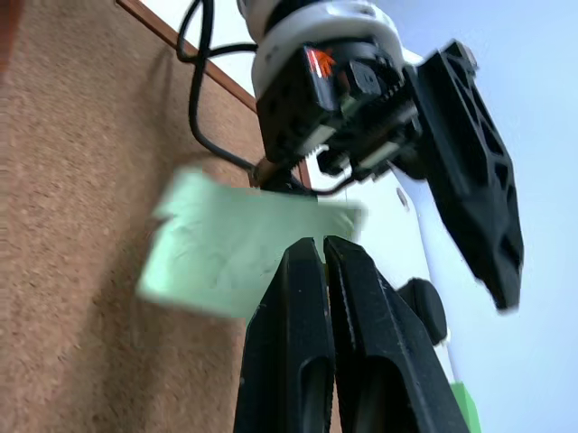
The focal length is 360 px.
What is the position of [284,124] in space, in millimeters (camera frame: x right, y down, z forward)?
(0, -35, 135)

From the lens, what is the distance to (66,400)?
0.13 metres

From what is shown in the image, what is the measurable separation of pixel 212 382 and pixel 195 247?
0.07 meters

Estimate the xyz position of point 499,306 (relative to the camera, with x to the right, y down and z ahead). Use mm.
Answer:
(61, 26, 101)

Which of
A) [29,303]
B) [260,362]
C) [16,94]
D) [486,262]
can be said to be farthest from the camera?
[16,94]

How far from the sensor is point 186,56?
27.2 cm

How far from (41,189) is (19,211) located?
1.4cm

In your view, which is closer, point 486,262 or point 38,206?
point 486,262

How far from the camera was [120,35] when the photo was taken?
0.23m

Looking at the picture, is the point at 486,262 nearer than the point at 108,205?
Yes

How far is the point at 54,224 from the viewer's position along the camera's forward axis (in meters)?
0.15

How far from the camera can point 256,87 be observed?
0.502 feet

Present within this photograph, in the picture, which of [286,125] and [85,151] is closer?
[286,125]

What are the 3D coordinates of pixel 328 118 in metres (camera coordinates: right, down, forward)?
(0.015, -0.034, 0.124)

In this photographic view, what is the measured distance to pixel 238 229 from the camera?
15.4 cm

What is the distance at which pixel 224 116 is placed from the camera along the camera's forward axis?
0.29 metres

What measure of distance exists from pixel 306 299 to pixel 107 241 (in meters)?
0.13

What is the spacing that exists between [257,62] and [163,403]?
154mm

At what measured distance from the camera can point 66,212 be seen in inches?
6.04

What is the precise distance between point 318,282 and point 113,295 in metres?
0.12

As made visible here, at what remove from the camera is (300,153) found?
0.15 meters

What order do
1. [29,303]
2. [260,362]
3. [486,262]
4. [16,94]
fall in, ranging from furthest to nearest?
[16,94], [29,303], [486,262], [260,362]

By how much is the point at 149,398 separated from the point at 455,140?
158 mm
